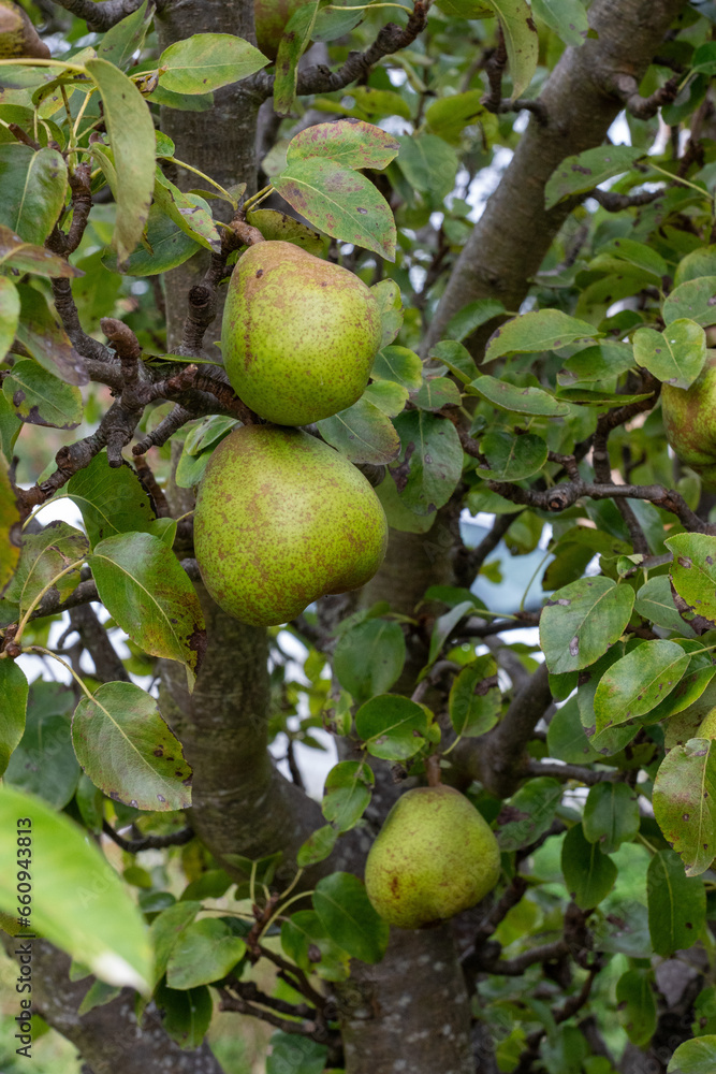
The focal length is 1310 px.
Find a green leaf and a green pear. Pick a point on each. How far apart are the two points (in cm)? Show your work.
Green leaf: at (128, 151), depth ~ 45.1 cm
Green pear: at (282, 524), depth ~ 51.8 cm
Gap across the image ~ 13.7 cm
Depth gap = 51.8 - 45.1 = 6.7 cm
Distance = sqrt(gap across the image**2 + depth gap**2) = sqrt(13.7**2 + 6.7**2) = 15.3 cm
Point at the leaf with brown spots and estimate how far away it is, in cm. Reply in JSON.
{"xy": [150, 597], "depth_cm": 52.3}
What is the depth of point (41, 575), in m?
0.54
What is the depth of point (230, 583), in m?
0.53
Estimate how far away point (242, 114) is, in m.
0.70
